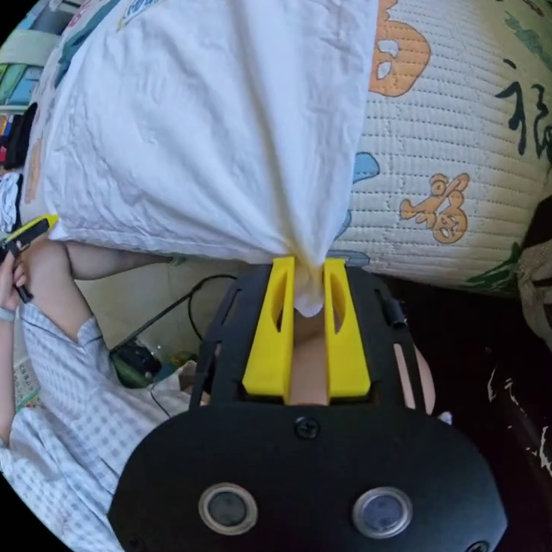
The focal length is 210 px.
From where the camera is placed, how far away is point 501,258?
112 millimetres

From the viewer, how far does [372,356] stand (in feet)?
0.212

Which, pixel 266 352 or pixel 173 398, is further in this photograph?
pixel 173 398

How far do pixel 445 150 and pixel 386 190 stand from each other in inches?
2.05

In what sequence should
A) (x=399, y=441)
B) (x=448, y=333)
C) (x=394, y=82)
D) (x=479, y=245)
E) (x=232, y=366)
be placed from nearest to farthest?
(x=399, y=441)
(x=232, y=366)
(x=394, y=82)
(x=479, y=245)
(x=448, y=333)

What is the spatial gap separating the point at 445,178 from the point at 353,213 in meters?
0.069

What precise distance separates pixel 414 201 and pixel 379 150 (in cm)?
4.0

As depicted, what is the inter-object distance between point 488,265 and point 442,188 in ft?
0.292

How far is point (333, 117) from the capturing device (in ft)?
0.360

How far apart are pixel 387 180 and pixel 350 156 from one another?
0.093 feet

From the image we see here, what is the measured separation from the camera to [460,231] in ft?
0.373

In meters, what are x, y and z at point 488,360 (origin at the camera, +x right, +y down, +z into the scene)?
(0.216, 0.094, 0.140)

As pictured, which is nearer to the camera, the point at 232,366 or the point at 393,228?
the point at 232,366

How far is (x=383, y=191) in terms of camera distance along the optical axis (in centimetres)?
11.8

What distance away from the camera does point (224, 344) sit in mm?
76

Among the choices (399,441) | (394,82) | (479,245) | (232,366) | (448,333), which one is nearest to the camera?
(399,441)

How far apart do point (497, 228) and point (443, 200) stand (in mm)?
59

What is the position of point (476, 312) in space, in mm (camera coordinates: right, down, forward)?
(234, 48, 179)

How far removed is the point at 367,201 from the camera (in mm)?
124

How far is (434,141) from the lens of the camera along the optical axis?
3.73 inches

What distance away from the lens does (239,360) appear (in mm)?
71

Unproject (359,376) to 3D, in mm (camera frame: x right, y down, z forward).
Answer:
(25, 32, 60)

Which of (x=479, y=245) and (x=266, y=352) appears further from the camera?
(x=479, y=245)
